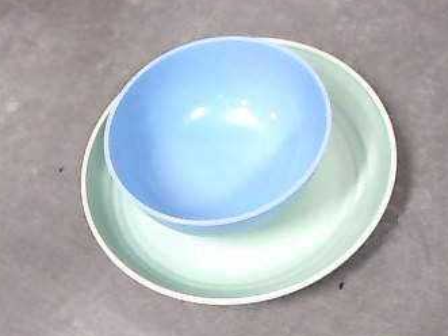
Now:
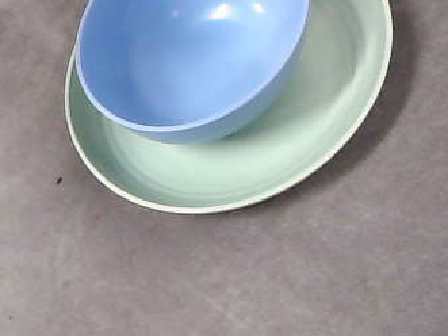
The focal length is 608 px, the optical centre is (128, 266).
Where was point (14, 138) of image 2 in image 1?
out of view
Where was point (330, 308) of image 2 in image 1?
[157, 327]
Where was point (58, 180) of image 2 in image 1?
out of view
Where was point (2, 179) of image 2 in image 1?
out of view
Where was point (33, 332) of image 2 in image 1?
out of view
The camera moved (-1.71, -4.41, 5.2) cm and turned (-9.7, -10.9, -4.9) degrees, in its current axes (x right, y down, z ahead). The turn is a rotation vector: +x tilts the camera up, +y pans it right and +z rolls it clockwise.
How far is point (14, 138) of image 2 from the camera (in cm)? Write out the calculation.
Same point in image 1: out of view, so can't triangulate
Depth by eye ≈ 44.6 cm
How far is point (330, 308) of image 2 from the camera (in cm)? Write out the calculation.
Same point in image 1: (157, 327)
Lens distortion: small
Corrected for the turn = (157, 327) rotated by (9.7, 10.9, 4.9) degrees = (274, 231)
Disparity in y = 231 - 308 = -77 px
Pixels from centre = 231 - 266 = -35 px
Depth = (focal length · move down - pixels from centre · move ahead) / disparity = (608 · (-4.41) - (-35) · 5.2) / (-77) = (-2681.28 - (-182)) / (-77) = -2499.28 / (-77) = 32.5 cm
